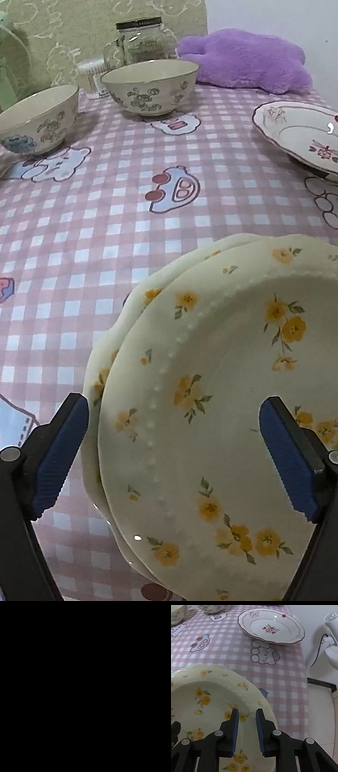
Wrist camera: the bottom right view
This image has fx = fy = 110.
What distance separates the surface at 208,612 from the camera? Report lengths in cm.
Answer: It's 27.6 centimeters away.
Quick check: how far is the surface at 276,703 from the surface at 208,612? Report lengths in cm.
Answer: That's roughly 35.2 centimeters.
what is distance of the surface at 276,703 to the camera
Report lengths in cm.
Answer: I'd estimate 18.1 centimeters.
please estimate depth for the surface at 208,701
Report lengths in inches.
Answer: The surface at 208,701 sits about 5.8 inches away.
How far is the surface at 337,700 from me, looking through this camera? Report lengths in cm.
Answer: 93.6 centimeters, roughly.
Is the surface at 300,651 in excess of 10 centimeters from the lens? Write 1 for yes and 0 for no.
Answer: 1
